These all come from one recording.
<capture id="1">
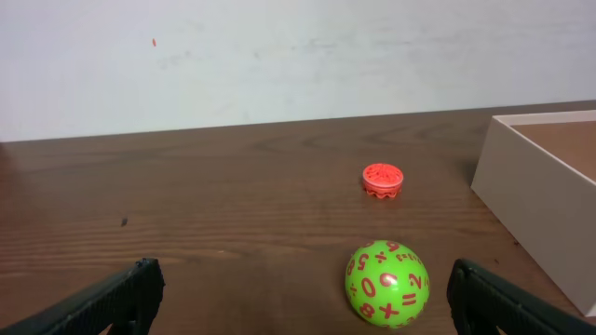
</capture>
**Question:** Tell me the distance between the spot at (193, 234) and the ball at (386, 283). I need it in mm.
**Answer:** 229

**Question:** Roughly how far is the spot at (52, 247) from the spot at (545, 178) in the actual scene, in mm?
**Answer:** 517

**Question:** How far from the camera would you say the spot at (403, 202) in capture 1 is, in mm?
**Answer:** 381

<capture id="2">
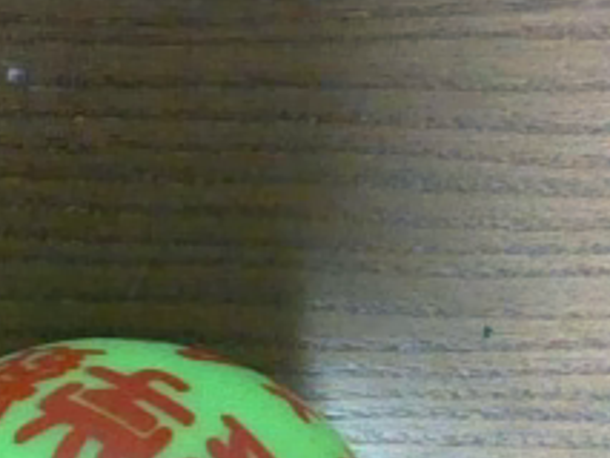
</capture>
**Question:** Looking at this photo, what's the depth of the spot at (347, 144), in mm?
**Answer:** 127

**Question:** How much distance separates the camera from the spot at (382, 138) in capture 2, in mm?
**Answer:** 128

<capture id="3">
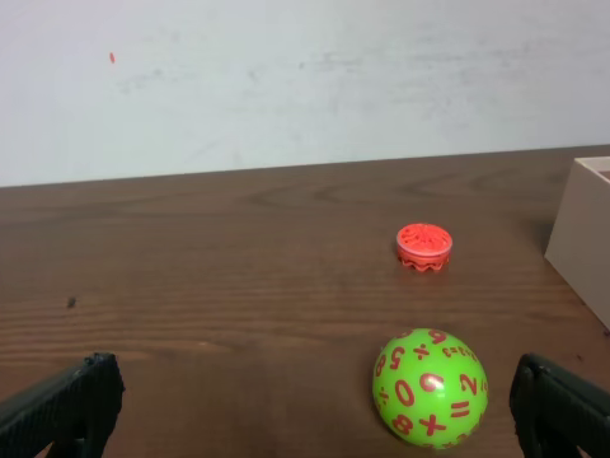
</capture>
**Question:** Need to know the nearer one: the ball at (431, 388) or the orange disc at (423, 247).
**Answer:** ball

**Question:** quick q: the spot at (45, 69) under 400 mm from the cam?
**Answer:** no

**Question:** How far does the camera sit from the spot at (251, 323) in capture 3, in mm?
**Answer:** 341

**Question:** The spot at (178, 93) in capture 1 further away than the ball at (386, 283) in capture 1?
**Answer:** yes

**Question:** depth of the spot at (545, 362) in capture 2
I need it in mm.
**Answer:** 140

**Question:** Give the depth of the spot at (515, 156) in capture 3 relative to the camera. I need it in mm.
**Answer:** 595

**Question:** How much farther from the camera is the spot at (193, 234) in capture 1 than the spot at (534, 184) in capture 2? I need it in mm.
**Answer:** 213

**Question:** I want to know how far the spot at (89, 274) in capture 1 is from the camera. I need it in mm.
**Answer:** 307

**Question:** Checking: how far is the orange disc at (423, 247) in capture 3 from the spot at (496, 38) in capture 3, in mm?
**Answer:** 332

